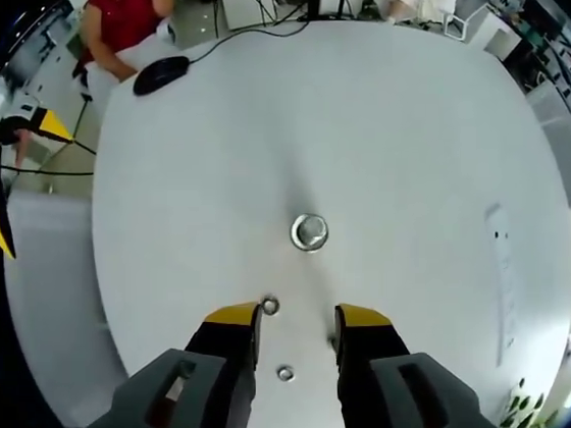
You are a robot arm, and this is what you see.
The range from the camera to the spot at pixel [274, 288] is 8.4 in.
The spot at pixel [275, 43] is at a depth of 11.4 in.
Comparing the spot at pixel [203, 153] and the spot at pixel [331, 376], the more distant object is the spot at pixel [203, 153].
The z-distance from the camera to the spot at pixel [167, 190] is 9.4 in.
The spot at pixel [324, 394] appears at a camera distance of 7.3 in.
